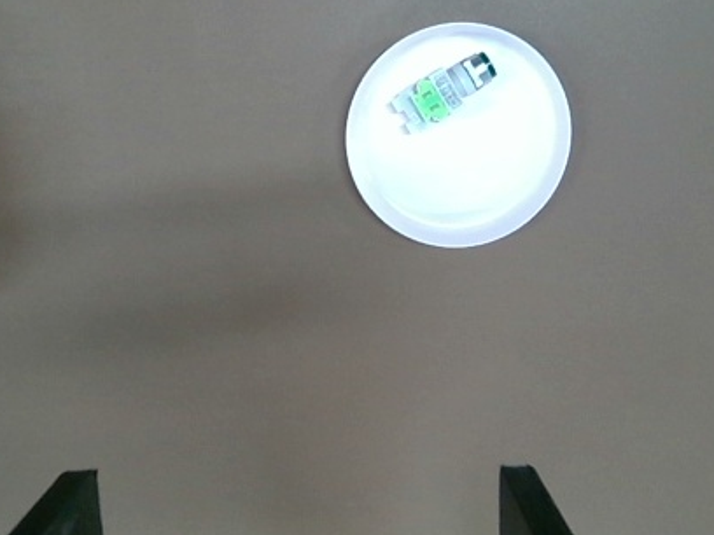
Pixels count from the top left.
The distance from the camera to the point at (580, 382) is 630 millimeters.
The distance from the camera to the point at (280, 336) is 622 millimeters.
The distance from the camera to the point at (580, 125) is 565 millimeters.
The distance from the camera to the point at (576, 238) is 592 millimeters.
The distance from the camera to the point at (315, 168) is 579 millimeters.
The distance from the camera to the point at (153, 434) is 652 millimeters.
